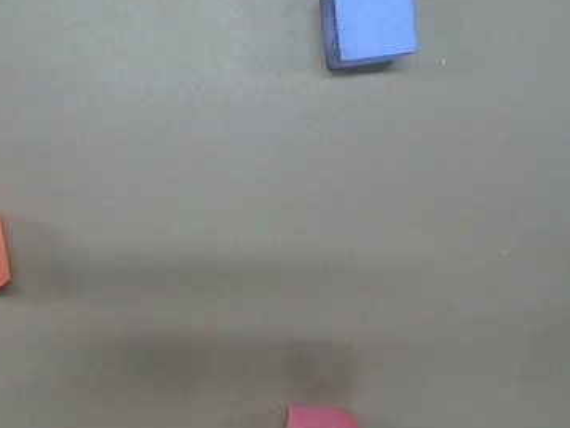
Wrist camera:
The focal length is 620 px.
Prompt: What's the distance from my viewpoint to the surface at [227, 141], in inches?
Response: Somewhere near 21.3 inches.

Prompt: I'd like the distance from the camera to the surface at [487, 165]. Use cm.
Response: Looks like 56.9 centimeters.

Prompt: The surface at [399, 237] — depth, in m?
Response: Looks like 0.570 meters.

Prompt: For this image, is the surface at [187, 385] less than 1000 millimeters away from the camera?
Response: yes

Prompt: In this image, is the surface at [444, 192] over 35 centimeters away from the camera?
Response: yes

